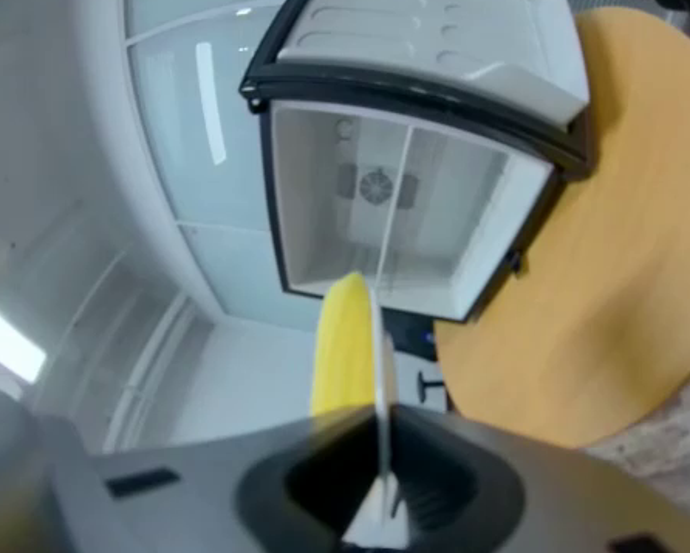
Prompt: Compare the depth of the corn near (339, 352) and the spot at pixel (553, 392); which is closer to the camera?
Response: the corn near (339, 352)

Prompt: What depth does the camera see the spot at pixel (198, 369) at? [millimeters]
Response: 2101 mm

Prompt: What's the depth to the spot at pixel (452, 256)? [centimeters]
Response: 61 cm

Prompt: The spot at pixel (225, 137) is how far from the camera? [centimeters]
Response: 99 cm

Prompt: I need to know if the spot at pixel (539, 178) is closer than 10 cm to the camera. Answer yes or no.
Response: no

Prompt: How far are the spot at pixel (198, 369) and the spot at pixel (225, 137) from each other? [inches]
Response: 83 in

